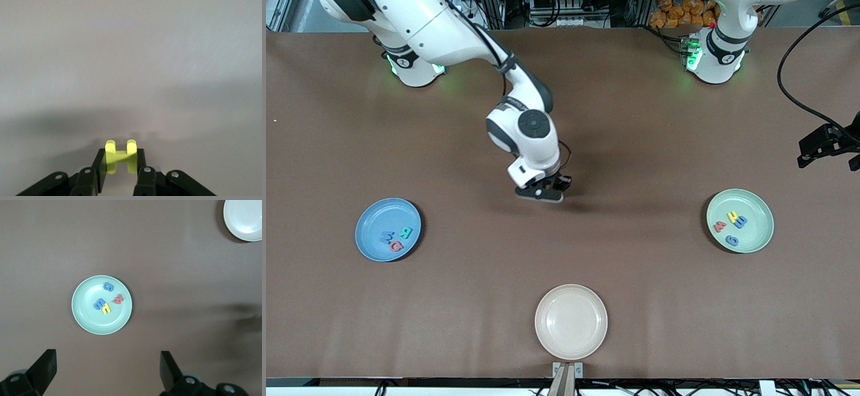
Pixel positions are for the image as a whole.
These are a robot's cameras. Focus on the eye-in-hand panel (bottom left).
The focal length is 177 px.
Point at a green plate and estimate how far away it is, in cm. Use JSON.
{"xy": [86, 314], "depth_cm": 60.4}
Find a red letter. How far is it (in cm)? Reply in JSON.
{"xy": [118, 299], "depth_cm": 60.0}
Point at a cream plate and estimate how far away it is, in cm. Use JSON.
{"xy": [245, 210], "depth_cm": 57.7}
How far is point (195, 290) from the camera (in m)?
0.608
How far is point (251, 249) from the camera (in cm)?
59.8
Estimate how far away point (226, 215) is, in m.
0.571
